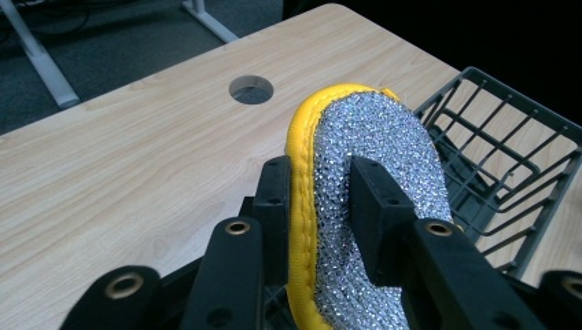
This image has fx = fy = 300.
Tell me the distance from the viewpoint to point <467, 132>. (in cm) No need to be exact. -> Approximately 33 centimeters.
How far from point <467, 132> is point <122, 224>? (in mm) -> Around 354 millimeters, point to point.
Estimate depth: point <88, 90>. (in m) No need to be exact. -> Somewhere near 1.16 meters.
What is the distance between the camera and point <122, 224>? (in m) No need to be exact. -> The depth is 0.23 meters.
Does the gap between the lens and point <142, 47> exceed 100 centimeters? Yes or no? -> Yes.
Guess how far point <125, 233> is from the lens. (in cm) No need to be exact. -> That's 22 centimeters.
